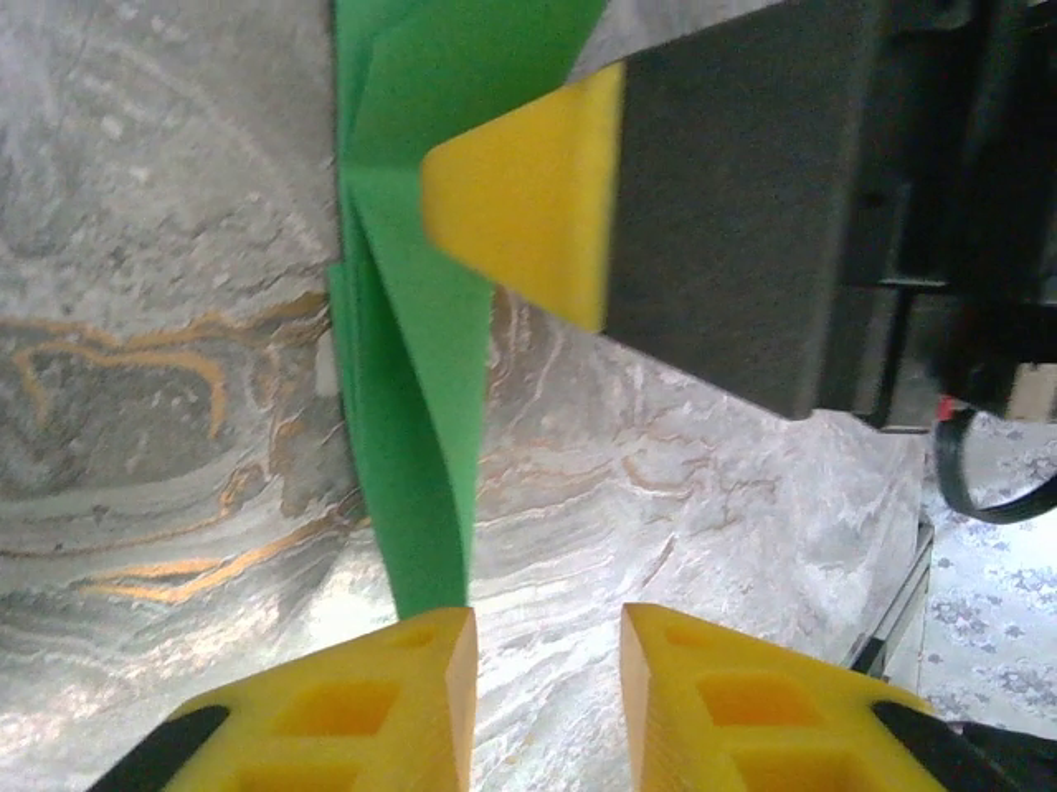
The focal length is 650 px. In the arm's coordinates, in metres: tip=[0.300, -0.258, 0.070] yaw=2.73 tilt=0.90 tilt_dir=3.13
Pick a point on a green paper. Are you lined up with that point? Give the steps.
Green paper: pixel (431, 70)
Going straight down, the gripper lands at: (330, 547)
Error right in the picture ≈ 0.022 m
Error up in the picture ≈ 0.095 m
Picture right, in the arm's axes = (cos(yaw), sin(yaw)) = (cos(2.73), sin(2.73)) = (-0.916, 0.400)
Picture up, in the arm's axes = (-sin(yaw), cos(yaw)) = (-0.400, -0.916)
Move = error right × picture right + error up × picture up = 0.022 × (-0.916, 0.400) + 0.095 × (-0.400, -0.916) = (-0.058, -0.078) m
Target = tip + move = (0.300, -0.258) + (-0.058, -0.078) = (0.242, -0.336) m
Length of the move = √((-0.058)² + (-0.078)²) = 0.097 m
Lined up (within 0.02 m)? 0.097 ≥ 0.02, so no
